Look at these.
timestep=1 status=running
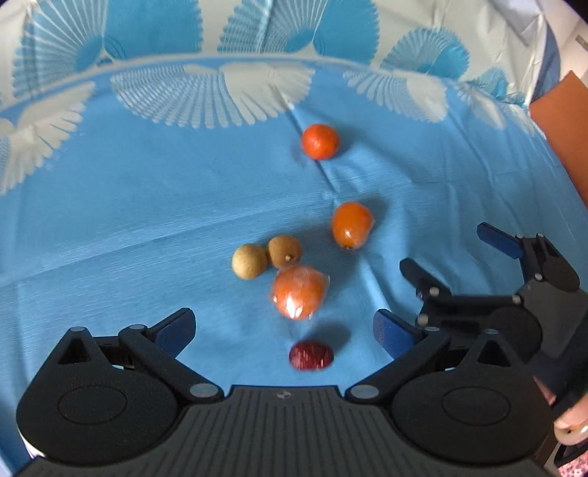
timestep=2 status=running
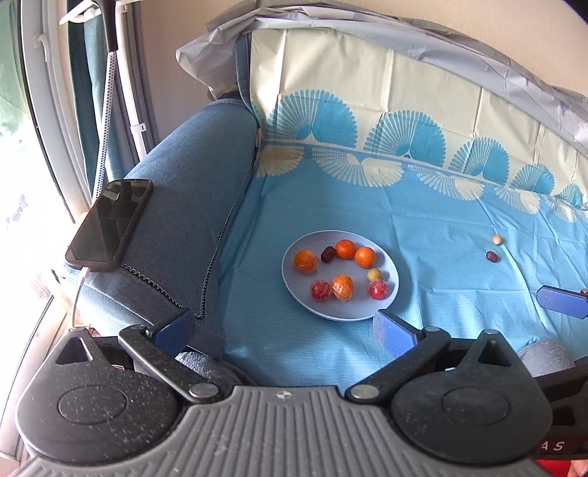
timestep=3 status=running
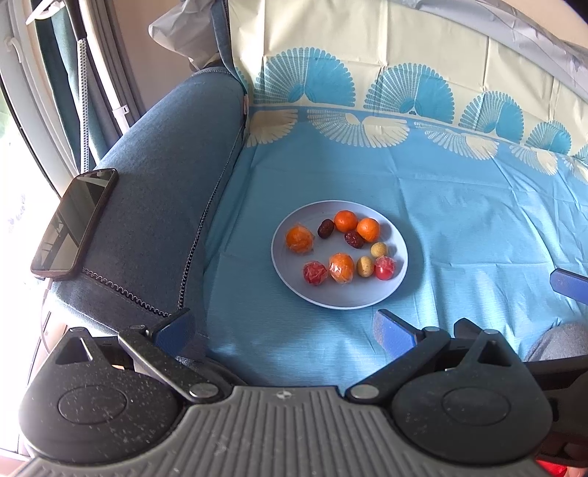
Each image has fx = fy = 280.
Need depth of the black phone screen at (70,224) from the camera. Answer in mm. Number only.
234
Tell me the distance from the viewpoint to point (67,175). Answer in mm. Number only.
788
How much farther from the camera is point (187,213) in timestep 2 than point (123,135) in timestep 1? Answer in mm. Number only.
139
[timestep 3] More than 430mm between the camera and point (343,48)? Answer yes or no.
Yes.
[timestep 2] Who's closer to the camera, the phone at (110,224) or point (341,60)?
phone at (110,224)
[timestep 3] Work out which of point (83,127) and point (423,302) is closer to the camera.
point (423,302)
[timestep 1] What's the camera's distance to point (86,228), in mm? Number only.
182
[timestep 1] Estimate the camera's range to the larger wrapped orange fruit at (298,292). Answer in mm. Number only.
171
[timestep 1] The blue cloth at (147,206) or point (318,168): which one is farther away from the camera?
point (318,168)
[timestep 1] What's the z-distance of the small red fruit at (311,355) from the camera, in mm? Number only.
170
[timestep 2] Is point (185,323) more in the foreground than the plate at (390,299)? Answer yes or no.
Yes.
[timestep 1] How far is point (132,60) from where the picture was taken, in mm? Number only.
247
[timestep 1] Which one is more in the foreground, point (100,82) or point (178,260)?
point (178,260)
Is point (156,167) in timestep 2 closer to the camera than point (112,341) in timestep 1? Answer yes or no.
No.
